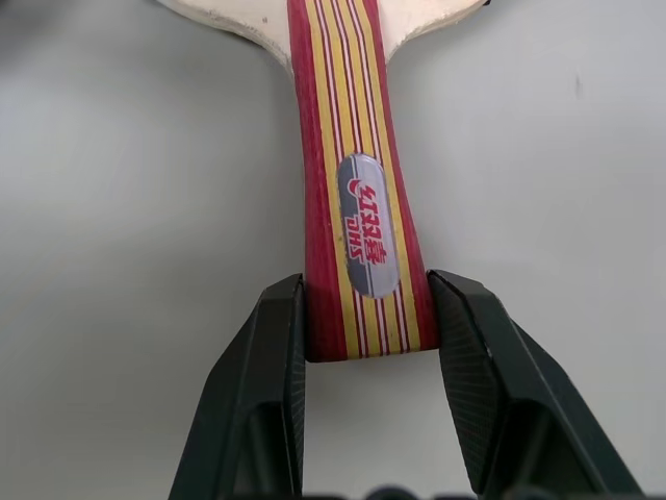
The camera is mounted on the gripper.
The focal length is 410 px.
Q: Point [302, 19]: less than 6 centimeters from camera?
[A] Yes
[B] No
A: B
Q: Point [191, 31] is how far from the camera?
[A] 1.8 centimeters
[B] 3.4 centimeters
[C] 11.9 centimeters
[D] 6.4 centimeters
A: C
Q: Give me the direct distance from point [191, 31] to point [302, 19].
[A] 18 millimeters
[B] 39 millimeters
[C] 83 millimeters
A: B
